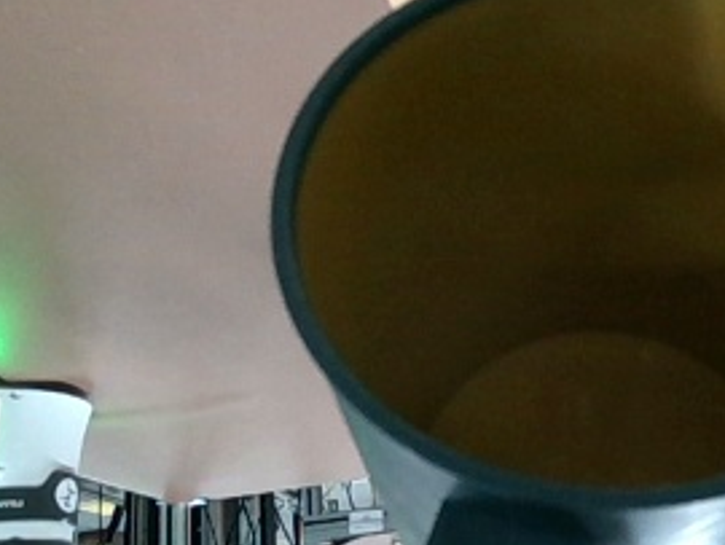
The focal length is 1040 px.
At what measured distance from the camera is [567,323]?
0.205m

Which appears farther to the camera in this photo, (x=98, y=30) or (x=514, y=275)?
(x=98, y=30)

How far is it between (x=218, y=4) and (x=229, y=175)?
0.641 feet

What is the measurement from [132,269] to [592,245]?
76.2 cm

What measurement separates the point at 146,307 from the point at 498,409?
0.823m

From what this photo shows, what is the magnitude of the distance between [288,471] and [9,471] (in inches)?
23.74

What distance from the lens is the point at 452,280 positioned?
0.597 feet

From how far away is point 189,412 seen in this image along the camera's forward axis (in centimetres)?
133.0

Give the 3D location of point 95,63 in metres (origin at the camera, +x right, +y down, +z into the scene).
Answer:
(-0.148, -0.118, 0.638)

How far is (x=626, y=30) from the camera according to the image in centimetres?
14.7

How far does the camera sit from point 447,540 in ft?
0.367

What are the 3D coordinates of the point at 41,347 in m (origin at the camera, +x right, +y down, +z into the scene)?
(-0.307, 0.076, 1.082)

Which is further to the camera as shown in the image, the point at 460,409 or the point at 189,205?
the point at 189,205

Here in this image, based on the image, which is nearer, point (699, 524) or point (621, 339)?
point (699, 524)

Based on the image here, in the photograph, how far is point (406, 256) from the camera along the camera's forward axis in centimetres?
16.7

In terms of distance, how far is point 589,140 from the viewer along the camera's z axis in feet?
0.543

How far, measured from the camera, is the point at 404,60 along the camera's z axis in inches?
5.61

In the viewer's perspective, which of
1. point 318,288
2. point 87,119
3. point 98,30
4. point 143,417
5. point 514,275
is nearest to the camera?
point 318,288

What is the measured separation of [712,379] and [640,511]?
10.7cm

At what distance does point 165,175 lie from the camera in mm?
766

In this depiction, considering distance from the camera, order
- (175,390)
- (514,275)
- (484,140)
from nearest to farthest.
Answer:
(484,140)
(514,275)
(175,390)

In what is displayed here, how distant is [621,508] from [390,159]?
6.9 cm

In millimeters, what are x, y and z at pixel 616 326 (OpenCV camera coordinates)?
(51, 11, 204)
